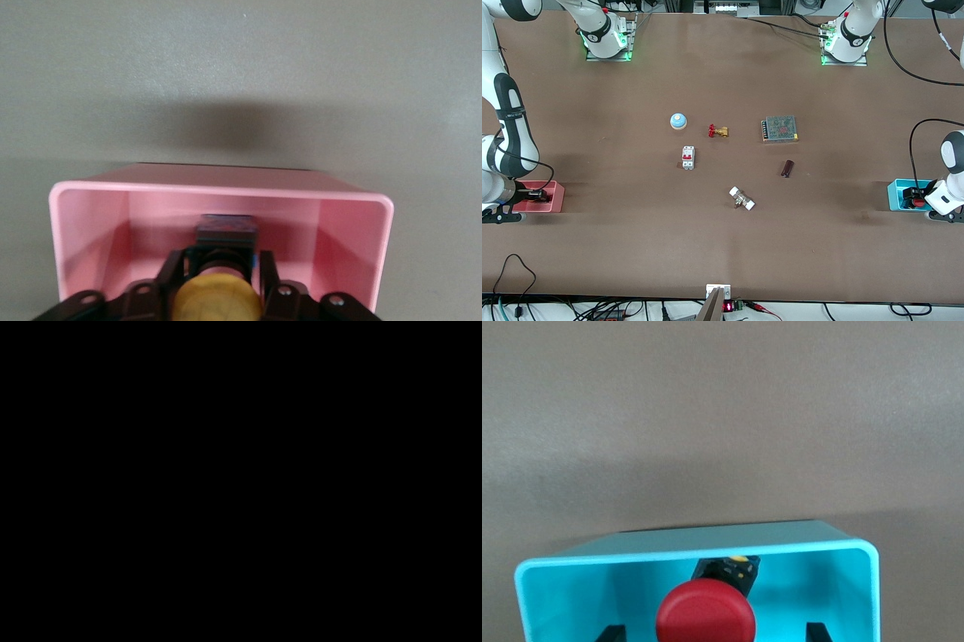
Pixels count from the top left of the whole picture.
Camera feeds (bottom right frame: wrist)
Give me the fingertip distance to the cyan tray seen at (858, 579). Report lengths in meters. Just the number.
0.066
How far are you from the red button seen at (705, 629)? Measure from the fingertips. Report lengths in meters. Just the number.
0.027
